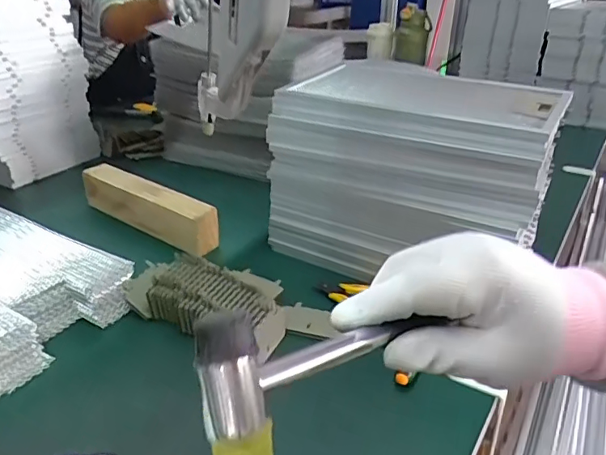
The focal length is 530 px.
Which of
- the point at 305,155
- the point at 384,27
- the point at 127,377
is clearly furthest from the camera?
the point at 384,27

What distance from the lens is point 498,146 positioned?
551 millimetres

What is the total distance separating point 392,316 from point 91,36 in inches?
61.07

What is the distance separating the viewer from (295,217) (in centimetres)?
73.8

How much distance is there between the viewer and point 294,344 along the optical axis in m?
0.614

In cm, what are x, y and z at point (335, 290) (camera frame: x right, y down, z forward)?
(4.2, 8.1, 68.4)

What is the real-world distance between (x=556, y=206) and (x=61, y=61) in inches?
40.84

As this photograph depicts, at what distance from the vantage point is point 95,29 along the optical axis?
4.931 ft

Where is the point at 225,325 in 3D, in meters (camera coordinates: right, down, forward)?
(-0.029, 0.037, 0.197)

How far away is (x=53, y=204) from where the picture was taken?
1004mm

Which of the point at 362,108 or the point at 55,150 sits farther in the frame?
the point at 55,150

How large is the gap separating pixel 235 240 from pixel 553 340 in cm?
60.1

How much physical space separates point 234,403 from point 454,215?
46.3cm

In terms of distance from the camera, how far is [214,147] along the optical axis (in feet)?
3.501

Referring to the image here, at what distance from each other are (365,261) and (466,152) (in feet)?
0.671

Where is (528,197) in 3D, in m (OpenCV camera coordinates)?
(0.241, -0.032, 0.565)

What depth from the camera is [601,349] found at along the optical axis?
259 millimetres

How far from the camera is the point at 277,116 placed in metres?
0.682

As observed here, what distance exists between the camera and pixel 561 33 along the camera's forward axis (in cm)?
128.8

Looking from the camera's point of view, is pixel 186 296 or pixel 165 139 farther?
pixel 165 139

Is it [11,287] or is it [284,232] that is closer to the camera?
[11,287]

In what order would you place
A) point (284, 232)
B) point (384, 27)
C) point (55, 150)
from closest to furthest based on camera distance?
point (284, 232) → point (55, 150) → point (384, 27)

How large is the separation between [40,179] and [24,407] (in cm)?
61.4
